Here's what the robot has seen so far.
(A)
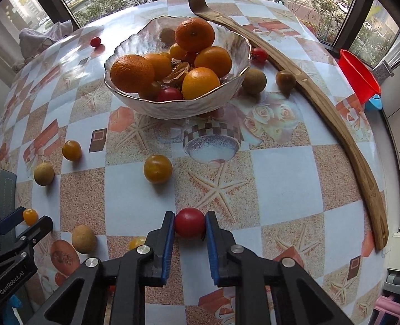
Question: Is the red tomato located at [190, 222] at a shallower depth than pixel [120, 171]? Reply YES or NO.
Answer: YES

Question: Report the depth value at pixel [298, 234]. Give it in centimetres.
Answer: 11.8 cm

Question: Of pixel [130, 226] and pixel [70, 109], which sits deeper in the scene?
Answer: pixel [70, 109]

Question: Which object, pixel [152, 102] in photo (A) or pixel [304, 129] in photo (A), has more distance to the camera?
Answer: pixel [304, 129] in photo (A)

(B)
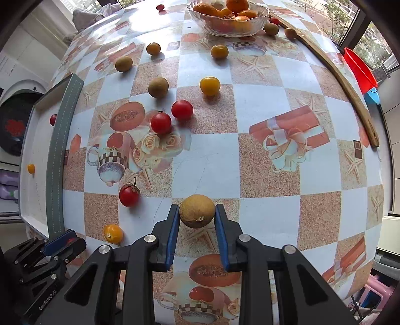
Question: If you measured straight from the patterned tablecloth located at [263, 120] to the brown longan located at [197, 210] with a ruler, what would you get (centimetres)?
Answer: 11.4 cm

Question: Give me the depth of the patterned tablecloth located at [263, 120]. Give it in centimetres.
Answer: 14.4 cm

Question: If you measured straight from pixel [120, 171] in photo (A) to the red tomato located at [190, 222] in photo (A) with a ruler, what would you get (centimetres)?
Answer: 8.0 cm

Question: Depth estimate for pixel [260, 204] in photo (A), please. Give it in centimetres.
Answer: 12.8 cm

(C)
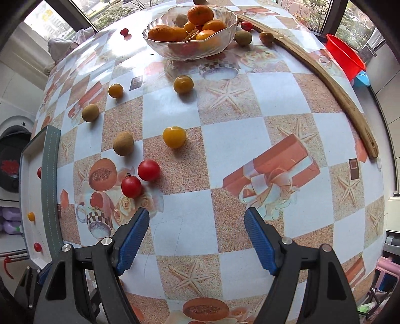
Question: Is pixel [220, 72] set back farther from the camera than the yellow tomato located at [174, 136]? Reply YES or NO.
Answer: YES

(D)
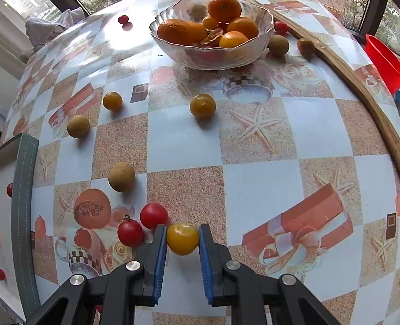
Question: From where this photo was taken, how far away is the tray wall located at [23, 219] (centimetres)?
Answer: 15.7 cm

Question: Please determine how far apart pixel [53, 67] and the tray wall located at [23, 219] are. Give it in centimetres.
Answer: 31.9 cm

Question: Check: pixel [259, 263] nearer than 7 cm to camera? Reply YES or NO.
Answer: NO

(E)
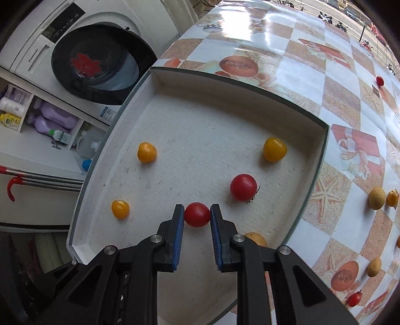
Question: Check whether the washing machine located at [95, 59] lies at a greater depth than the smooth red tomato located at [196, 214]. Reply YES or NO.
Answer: YES

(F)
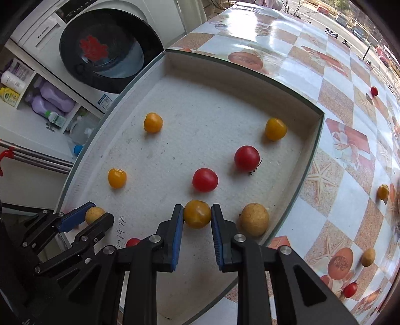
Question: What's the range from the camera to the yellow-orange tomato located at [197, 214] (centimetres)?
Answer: 11.0 cm

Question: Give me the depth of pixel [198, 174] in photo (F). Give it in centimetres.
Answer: 12.8 cm

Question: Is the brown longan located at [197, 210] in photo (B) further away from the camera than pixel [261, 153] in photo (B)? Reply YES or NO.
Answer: NO

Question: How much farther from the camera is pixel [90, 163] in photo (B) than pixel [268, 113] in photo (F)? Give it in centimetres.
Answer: 2.6 cm

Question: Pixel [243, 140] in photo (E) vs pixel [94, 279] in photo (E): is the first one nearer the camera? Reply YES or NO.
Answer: NO

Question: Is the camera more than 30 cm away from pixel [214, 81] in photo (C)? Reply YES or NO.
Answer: NO

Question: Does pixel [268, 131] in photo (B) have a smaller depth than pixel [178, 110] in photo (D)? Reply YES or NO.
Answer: YES

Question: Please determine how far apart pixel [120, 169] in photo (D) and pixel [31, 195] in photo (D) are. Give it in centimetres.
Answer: 18.2 cm

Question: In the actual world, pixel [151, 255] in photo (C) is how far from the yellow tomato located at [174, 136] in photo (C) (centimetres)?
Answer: 12.4 cm

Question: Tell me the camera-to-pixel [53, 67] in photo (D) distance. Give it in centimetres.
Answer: 27.0 cm

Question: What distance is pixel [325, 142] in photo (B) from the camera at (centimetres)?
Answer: 12.9 cm

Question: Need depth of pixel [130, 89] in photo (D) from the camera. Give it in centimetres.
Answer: 19.4 cm

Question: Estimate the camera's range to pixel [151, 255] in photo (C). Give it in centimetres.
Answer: 14.1 cm

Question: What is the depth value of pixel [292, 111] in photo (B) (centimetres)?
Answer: 14.0 cm

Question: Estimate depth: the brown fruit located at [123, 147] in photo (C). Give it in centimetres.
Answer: 14.4 cm

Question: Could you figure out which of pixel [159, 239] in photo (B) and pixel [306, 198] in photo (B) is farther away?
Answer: pixel [306, 198] in photo (B)

